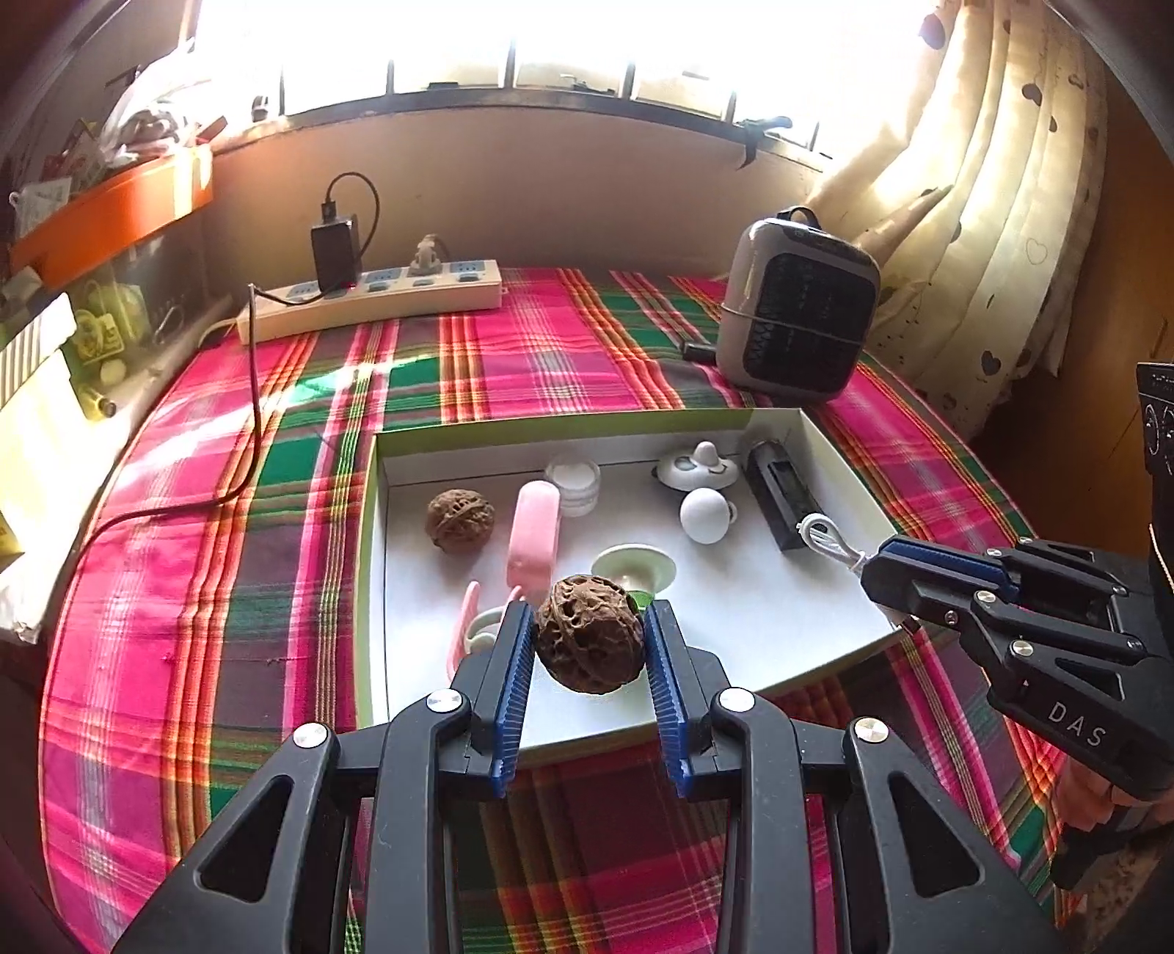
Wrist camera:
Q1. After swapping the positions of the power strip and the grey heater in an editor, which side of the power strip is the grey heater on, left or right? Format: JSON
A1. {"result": "left"}

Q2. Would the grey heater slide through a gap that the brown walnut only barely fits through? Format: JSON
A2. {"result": "no"}

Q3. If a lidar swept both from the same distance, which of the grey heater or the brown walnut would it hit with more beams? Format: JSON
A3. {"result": "the grey heater"}

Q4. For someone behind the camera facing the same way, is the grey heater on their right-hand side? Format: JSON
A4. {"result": "yes"}

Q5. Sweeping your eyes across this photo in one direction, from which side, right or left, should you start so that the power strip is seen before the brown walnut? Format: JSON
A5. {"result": "left"}

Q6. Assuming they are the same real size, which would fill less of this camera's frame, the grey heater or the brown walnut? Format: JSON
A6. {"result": "the grey heater"}

